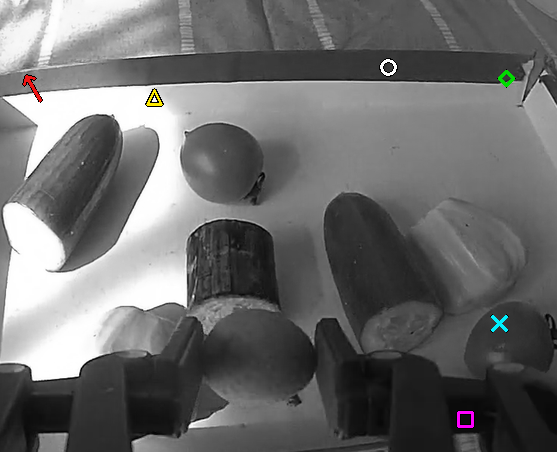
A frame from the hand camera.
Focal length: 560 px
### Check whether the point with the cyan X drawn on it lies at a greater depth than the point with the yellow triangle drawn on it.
No

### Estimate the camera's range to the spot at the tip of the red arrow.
0.255 m.

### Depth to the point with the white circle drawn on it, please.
0.288 m or so.

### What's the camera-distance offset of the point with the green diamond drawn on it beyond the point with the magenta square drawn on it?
It's 0.211 m farther away.

